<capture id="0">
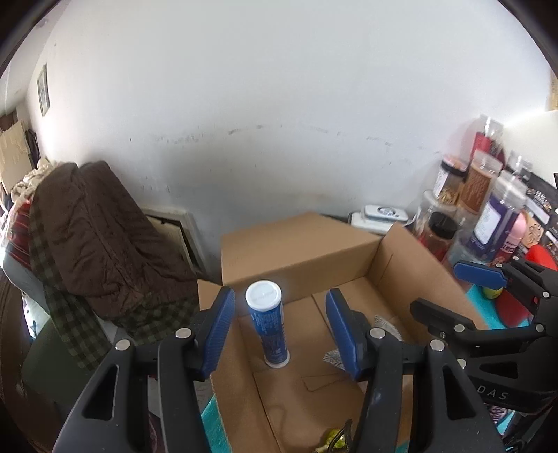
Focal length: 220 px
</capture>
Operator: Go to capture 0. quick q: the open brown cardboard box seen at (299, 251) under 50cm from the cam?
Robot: Yes.
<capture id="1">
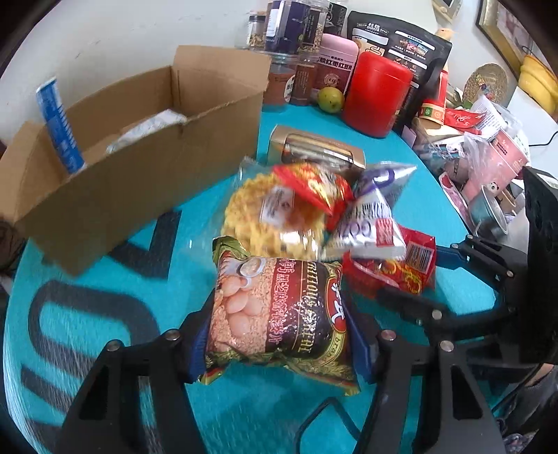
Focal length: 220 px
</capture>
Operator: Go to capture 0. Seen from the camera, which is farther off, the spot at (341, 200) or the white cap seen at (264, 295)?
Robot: The spot at (341, 200).
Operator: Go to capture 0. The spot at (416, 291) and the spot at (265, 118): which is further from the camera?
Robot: The spot at (265, 118).
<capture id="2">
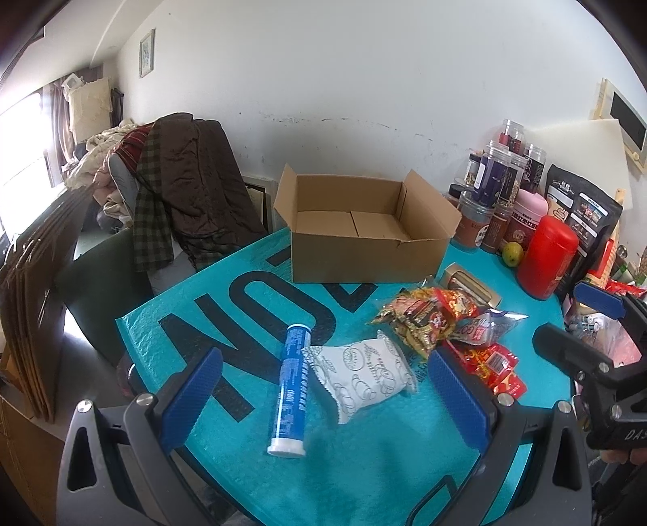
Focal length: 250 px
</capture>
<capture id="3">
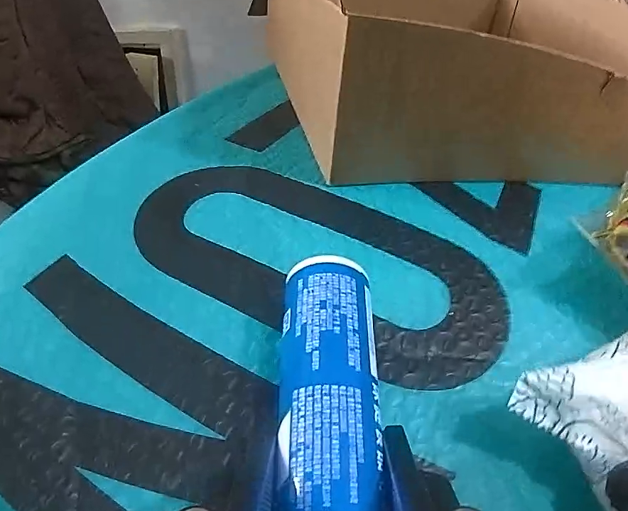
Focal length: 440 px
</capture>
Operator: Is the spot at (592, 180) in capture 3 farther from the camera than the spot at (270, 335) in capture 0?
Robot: Yes.
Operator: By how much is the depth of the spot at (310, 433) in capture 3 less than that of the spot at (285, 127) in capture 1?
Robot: 11.2cm.
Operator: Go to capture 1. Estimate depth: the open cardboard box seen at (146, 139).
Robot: 10.9cm.
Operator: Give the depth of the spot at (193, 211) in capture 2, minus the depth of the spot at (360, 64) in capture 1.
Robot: 47.1cm.
